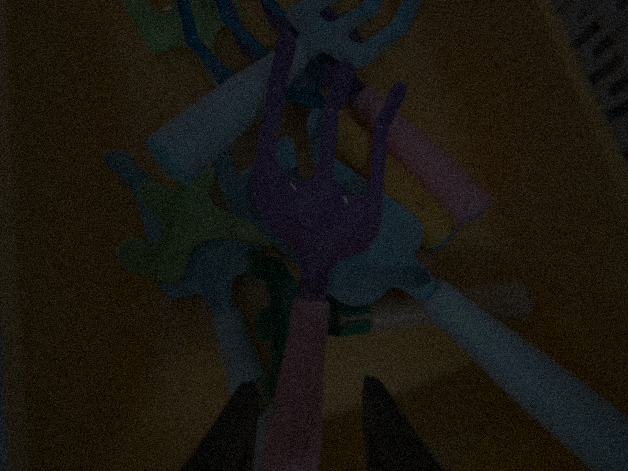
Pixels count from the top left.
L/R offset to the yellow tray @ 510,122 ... right by 4 inches
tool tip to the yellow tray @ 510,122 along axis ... 3 inches
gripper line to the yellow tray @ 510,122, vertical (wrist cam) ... up by 3 inches
